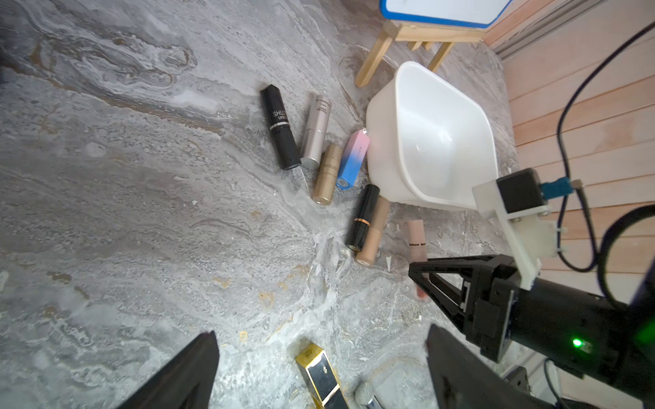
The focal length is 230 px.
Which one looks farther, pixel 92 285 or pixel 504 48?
pixel 504 48

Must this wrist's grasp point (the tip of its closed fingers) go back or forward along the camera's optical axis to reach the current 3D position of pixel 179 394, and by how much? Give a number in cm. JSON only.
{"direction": "back", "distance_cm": 2.6}

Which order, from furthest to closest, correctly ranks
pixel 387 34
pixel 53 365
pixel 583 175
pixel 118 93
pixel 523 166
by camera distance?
pixel 523 166 → pixel 583 175 → pixel 387 34 → pixel 118 93 → pixel 53 365

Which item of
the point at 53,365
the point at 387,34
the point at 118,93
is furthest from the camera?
the point at 387,34

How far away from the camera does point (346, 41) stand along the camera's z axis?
0.311 meters

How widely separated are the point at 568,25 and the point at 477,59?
0.779 feet

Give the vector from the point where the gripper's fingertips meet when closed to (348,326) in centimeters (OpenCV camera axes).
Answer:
(2.9, 7.0, 15.8)

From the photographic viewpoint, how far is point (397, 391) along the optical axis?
278mm

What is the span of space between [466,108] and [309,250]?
323 mm

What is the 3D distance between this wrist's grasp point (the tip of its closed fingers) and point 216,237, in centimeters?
13.6

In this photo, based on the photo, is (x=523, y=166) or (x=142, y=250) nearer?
(x=142, y=250)

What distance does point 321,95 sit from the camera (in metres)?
0.252

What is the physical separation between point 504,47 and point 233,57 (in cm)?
77.0

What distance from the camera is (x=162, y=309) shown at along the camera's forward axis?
16.8 cm

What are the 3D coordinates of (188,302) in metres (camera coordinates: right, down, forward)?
(-0.102, 0.067, 0.177)

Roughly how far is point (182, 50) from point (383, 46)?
21.0cm

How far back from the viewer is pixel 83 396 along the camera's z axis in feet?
0.463

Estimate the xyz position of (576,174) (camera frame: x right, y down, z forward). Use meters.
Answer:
(0.609, -0.078, 0.546)

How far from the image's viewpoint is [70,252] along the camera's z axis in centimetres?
14.6

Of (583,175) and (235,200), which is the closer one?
(235,200)

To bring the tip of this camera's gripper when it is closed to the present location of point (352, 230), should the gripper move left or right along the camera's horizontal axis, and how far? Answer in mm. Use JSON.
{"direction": "right", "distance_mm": 36}

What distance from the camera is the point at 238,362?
0.624 feet

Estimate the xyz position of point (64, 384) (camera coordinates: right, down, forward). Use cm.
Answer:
(-15.5, 9.9, 13.7)

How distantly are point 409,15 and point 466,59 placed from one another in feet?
1.250

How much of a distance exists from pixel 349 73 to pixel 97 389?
0.367m

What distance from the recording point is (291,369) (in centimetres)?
21.3

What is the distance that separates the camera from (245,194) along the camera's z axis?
0.212m
